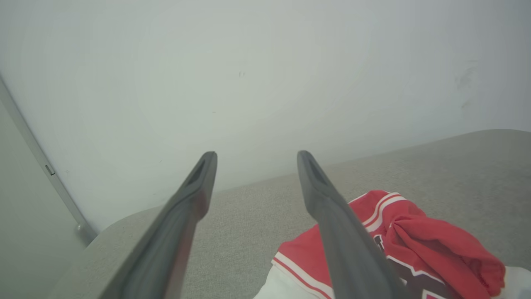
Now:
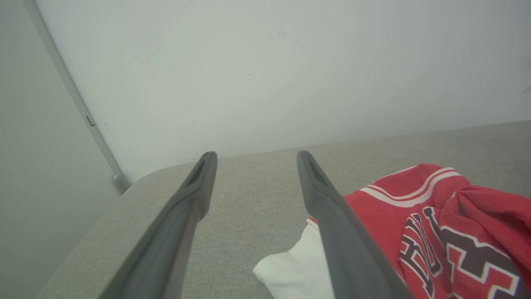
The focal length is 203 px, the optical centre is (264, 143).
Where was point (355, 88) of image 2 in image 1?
[315, 118]
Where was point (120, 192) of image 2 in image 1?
[86, 242]
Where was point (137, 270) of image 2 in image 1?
on the gripper
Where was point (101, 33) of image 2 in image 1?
[61, 82]
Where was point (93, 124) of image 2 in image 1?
[54, 173]
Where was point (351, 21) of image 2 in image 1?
[303, 59]
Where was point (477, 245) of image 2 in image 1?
[414, 273]
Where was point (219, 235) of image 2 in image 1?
[185, 288]
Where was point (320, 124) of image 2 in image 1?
[287, 153]
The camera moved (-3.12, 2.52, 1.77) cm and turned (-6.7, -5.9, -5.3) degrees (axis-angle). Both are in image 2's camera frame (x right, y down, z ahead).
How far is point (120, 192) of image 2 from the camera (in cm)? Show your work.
In image 1: (86, 242)
Lens distortion: too large to triangulate
Estimated depth ≈ 74.3 cm
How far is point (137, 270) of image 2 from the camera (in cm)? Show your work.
In image 1: it moves with the camera, so can't triangulate
Estimated depth ≈ 5.3 cm
